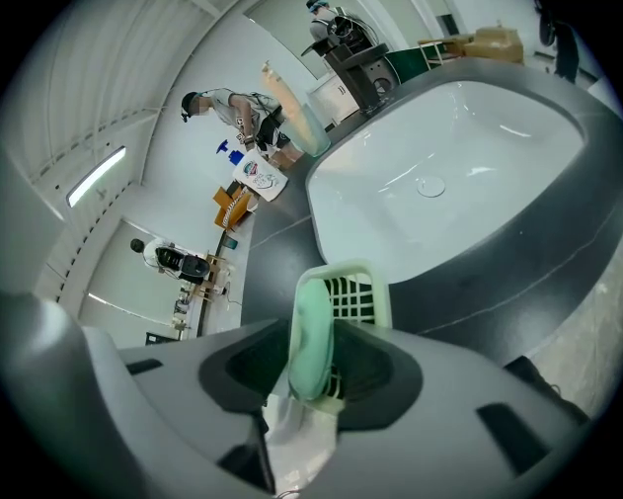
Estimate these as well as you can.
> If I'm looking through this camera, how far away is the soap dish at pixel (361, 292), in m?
0.106 metres
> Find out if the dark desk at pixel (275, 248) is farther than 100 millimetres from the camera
Yes
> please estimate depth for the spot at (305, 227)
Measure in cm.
21.7 centimetres
